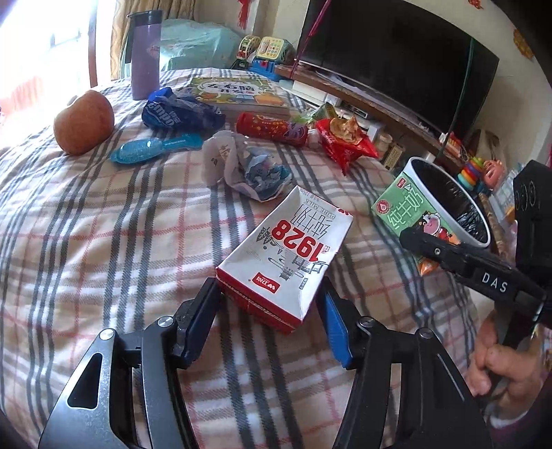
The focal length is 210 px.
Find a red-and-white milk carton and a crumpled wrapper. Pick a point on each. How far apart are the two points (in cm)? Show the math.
Red-and-white milk carton: pixel (290, 249), depth: about 11.4 cm
Crumpled wrapper: pixel (248, 166), depth: about 15.8 cm
Difference in the image plane: about 6.4 cm
Depth difference = 15.8 - 11.4 = 4.4 cm
Distance = sqrt(difference in the image plane^2 + depth difference^2) = sqrt(6.4^2 + 4.4^2) = 7.8 cm
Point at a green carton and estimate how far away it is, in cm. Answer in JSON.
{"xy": [404, 211], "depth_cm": 15.9}
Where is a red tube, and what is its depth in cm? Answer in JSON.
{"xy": [273, 128], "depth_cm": 24.6}
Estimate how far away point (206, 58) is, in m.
1.186
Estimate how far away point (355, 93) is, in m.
0.965
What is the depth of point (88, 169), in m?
0.168
